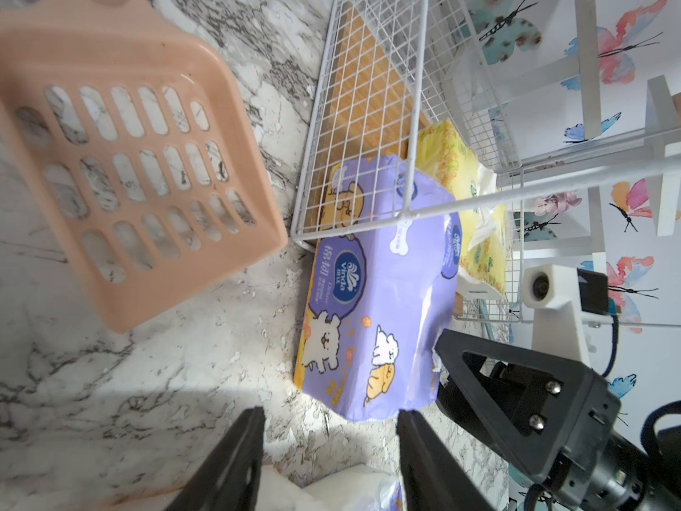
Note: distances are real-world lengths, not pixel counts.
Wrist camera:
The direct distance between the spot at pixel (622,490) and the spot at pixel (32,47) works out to 32 centimetres.
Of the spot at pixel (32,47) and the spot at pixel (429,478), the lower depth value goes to the spot at pixel (429,478).
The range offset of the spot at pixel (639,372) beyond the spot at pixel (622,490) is 40 centimetres.
